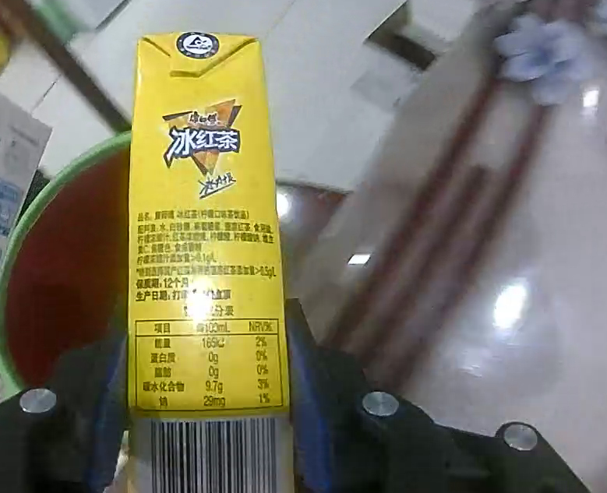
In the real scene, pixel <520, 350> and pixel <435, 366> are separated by 0.040 meters, point to point.
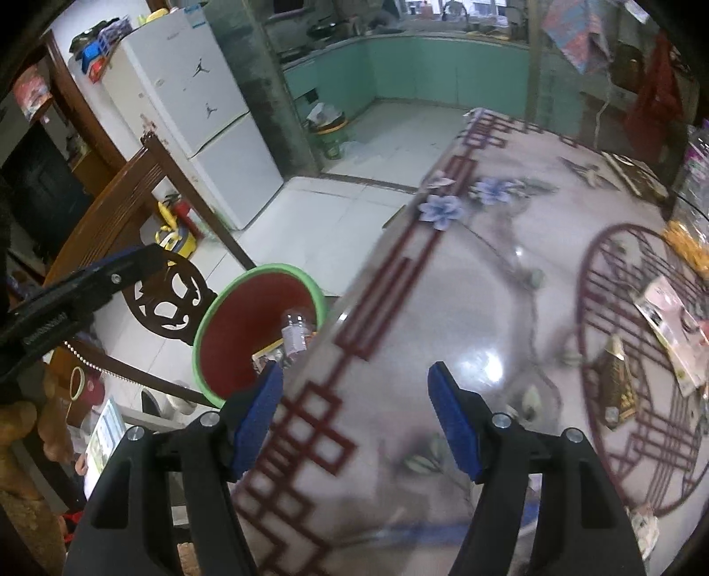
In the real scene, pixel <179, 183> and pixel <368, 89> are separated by 2.449 meters, point to point.
